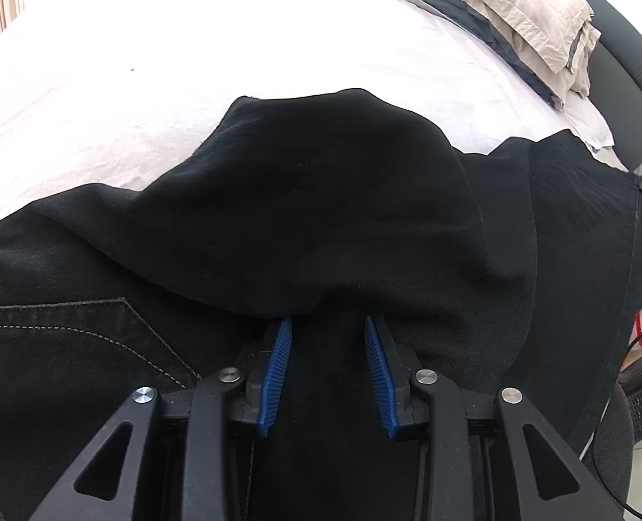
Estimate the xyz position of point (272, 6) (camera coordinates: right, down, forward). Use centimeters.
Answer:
(-8.1, -40.2, 32.5)

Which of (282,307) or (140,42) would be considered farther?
(140,42)

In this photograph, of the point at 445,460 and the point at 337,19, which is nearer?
the point at 445,460

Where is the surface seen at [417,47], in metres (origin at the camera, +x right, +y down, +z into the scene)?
(0.173, -0.388, 0.401)

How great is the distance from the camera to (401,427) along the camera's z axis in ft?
0.214

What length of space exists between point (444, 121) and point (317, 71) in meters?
0.153

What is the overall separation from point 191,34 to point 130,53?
0.077 metres

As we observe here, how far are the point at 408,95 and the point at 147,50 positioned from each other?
301 mm

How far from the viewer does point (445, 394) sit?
71 millimetres

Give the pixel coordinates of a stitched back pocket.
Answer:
(77, 334)

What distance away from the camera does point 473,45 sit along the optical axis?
1.880 feet

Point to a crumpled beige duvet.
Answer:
[523, 10]

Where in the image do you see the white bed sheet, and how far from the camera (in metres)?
(147,62), 0.201 metres

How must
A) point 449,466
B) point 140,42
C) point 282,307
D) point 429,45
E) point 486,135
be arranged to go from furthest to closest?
point 429,45 > point 486,135 > point 140,42 > point 282,307 > point 449,466

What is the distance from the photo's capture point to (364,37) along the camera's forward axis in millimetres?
343

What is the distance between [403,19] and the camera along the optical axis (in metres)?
0.480

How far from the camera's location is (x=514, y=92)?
0.505 meters

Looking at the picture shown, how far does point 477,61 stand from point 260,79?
61.5 cm

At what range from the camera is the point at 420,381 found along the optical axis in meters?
0.078

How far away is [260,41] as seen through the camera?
260mm

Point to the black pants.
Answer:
(288, 207)

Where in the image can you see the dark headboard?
(640, 100)
